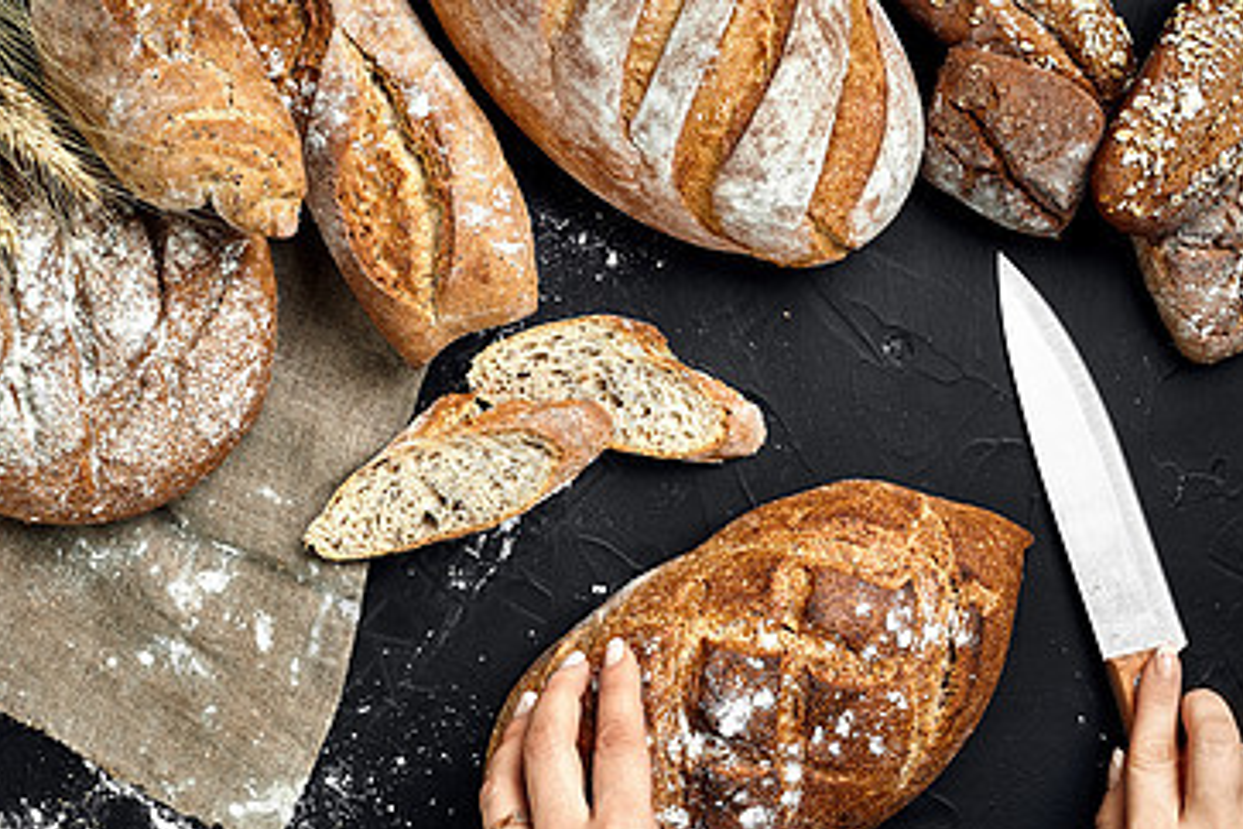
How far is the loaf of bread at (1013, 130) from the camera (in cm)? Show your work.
Edge pixels: (926, 115), (1088, 169)
Actual span ≈ 7.3 cm
Span in the image = √((1088 − 926)² + (169 − 115)²) = 171 px
Focal length ≈ 2120 px
Depth = focal length × actual span / span in the image = 2120 × 7.3 / 171 = 90.5 cm
